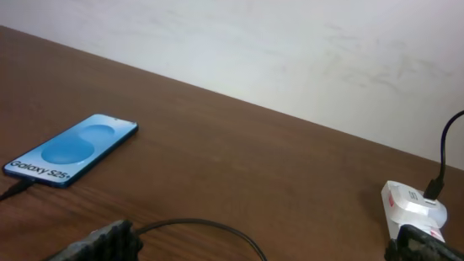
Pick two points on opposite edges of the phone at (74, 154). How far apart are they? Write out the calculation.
True size ≈ 15.4 cm
Edges: (30, 179), (131, 122)
Size in the image = √((131 - 30)² + (179 - 122)²) = 116 px
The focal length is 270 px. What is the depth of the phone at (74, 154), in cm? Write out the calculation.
Distance from the camera = focal length × true size / size in the image = 270 × 15.4 / 116 = 35.8 cm
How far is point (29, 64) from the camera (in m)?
0.545
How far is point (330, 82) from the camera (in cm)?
58.6
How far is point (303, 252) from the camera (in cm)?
30.7
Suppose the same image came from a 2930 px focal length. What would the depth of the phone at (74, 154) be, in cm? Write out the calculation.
Distance from the camera = focal length × true size / size in the image = 2930 × 15.4 / 116 = 389.0 cm
